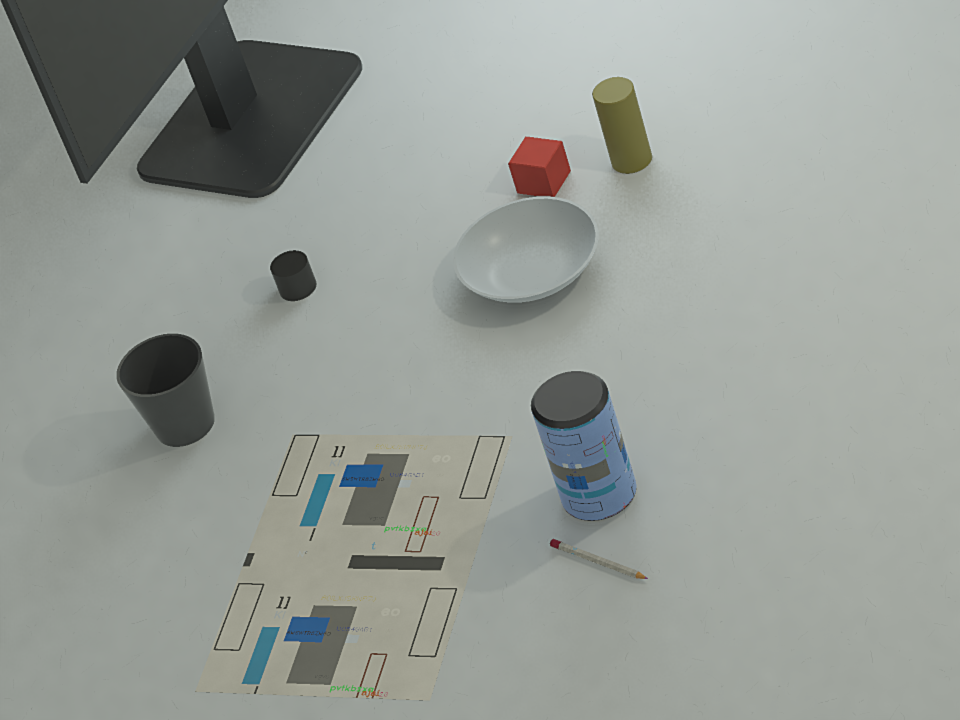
distance from the cylinder at (293,275) to the block at (539,167) ... 0.8 feet.
depth reading for the can at (584,445) ... 8.2 feet.
the pencil at (596,559) ↔ the can at (584,445) distance ... 0.3 feet.
distance camera to the pencil at (596,559) ... 8.3 feet.
sensor-to-block at (539,167) distance ... 9.4 feet.
depth to the cylinder at (293,275) ... 9.4 feet.
